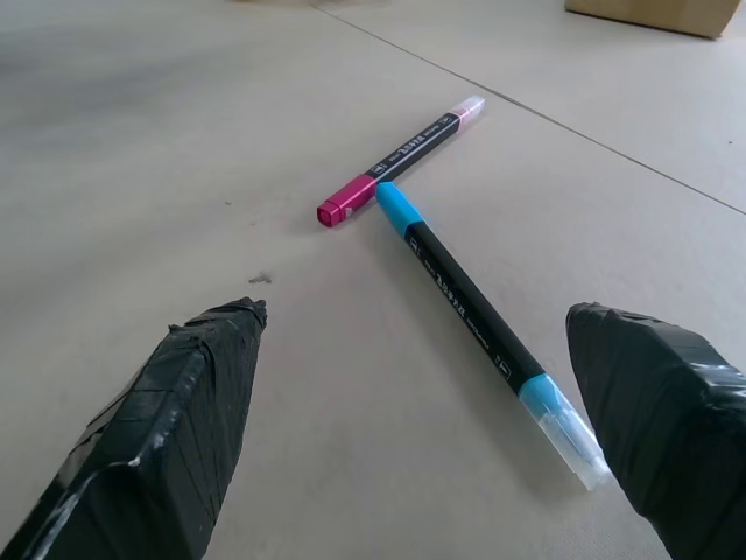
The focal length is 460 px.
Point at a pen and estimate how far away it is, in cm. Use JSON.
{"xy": [561, 422], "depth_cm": 12.7}
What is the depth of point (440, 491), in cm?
12.0
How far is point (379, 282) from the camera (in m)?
0.175
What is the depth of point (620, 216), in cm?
19.9
